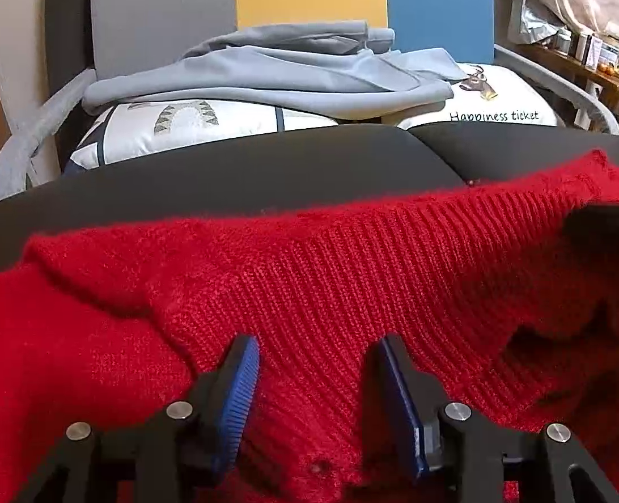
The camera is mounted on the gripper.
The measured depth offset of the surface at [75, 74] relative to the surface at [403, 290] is 58 centimeters.
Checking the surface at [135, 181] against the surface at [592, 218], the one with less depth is the surface at [592, 218].
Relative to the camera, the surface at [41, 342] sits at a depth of 10 centimeters.
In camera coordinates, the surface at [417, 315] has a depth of 11 centimeters.
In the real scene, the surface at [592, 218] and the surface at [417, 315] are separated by 8 centimeters, point to point.
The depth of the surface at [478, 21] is 77 centimeters.
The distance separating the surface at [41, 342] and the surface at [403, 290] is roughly 14 centimeters.
